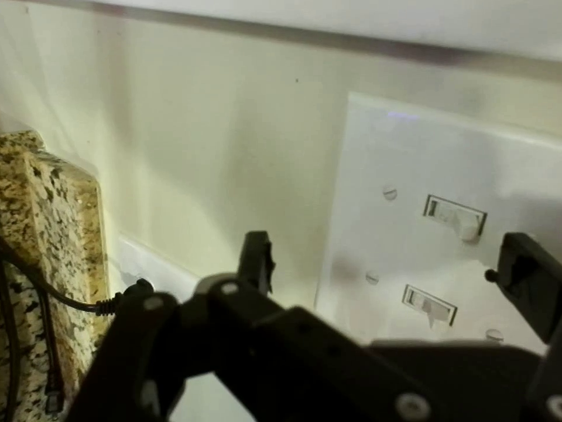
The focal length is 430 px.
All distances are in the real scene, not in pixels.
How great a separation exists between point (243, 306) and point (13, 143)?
0.409 meters

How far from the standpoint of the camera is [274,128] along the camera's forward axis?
237 mm

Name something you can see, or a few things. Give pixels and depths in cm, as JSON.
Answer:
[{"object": "pale painted wall", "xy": [175, 116], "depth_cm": 29.2}]

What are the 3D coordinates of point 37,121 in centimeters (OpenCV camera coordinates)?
(-23.9, -8.9, 44.0)

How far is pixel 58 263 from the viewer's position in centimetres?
44.5

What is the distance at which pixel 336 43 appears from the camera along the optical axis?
0.653 feet

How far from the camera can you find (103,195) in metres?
0.387

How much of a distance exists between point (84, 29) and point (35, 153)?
0.150 meters

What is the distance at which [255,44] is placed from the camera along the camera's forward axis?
23.1 centimetres

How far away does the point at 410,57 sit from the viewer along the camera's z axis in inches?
6.98

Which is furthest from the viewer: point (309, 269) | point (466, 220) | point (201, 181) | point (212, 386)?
point (212, 386)

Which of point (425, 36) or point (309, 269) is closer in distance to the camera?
point (425, 36)

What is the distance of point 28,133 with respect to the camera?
1.439ft

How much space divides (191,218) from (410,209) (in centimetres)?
16.9

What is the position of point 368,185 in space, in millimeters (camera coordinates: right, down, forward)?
(42, -12, 204)

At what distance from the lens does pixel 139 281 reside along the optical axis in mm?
378

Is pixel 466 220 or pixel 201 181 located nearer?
pixel 466 220

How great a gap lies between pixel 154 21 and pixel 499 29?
21.5 centimetres
